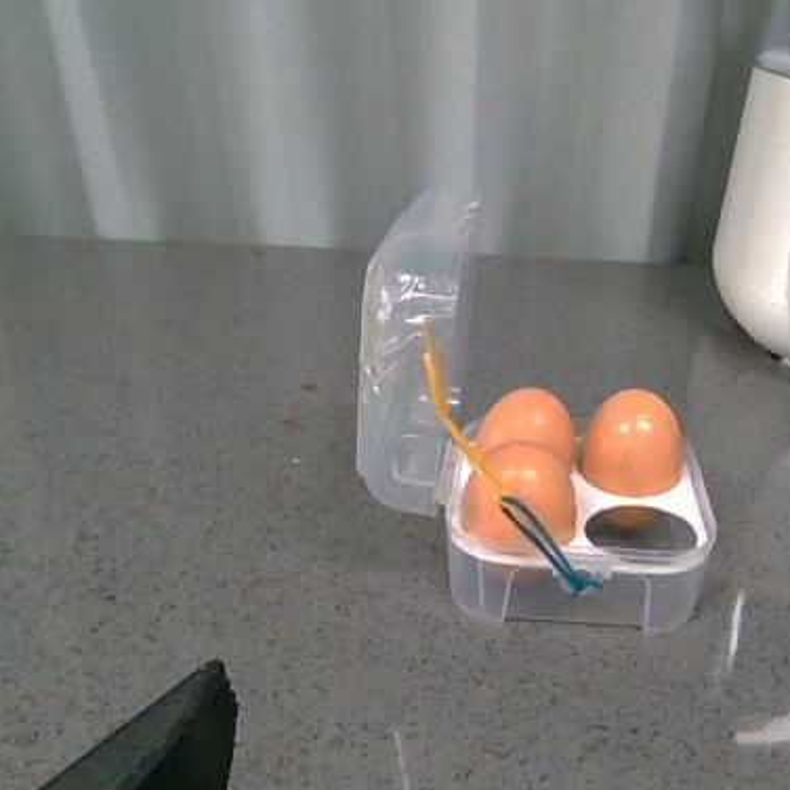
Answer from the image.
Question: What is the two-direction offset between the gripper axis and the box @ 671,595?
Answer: Right: 5.2cm / down: 10.6cm

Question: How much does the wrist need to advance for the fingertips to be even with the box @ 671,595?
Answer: About 17.0cm

